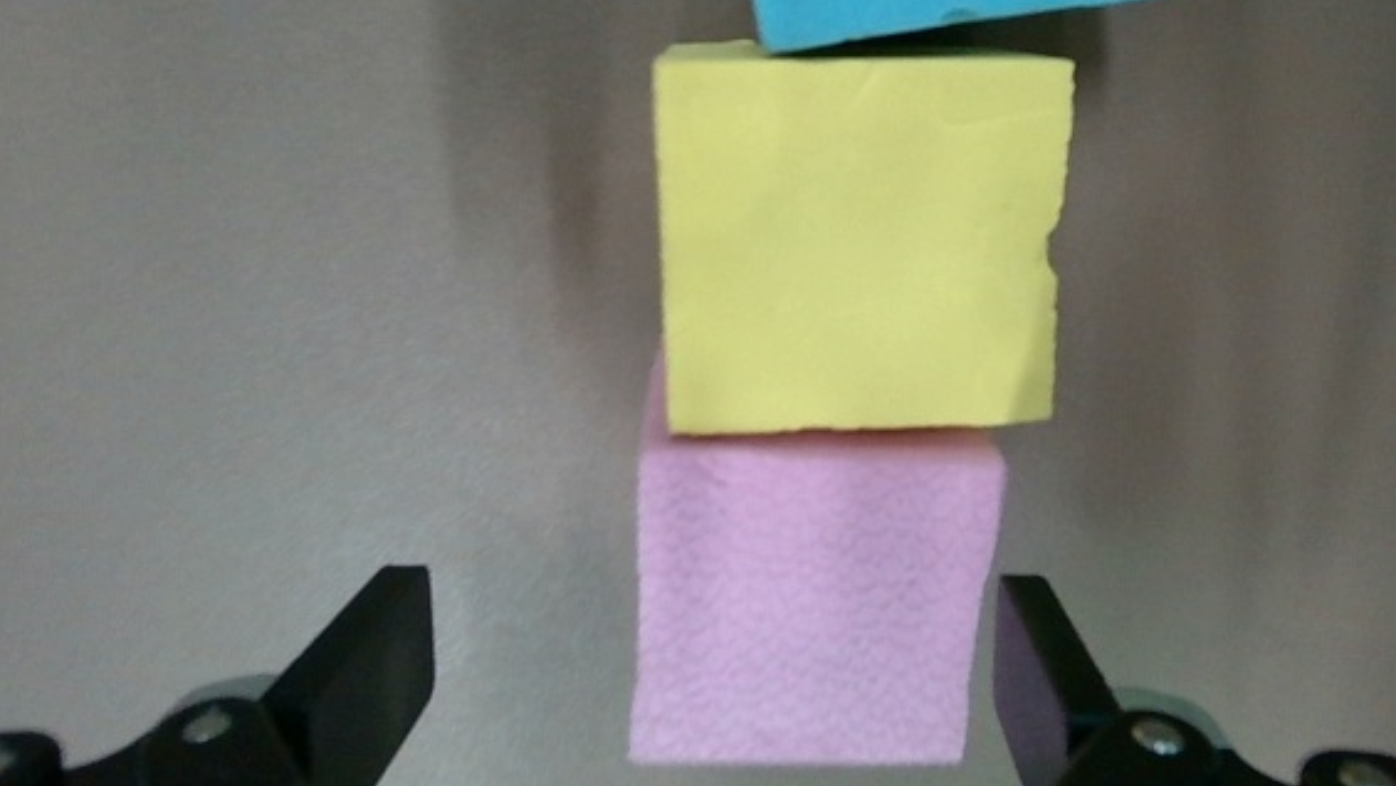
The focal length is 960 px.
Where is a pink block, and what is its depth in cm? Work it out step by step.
Position in the image: (816, 599)
Opposite edges: (638, 558), (979, 603)
Span in the image = √((979 − 638)² + (603 − 558)²) = 344 px
Real span ≈ 5.8 cm
Depth = focal length × real span ÷ span in the image = 960 × 5.8 ÷ 344 = 16.2 cm
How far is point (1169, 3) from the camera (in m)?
0.201
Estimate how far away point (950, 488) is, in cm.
15.7
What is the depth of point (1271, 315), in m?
0.223
